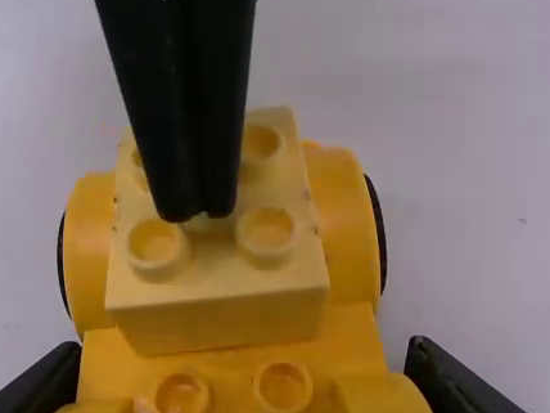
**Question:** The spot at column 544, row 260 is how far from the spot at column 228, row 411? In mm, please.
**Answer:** Approx. 80 mm

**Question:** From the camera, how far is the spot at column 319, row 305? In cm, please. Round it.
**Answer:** Approx. 8 cm

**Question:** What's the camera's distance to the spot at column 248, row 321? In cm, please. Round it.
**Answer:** Approx. 8 cm

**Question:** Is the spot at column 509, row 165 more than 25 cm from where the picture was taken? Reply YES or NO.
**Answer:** NO

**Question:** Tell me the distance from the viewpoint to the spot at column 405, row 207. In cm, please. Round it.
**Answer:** Approx. 13 cm

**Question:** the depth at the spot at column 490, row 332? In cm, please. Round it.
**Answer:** Approx. 11 cm

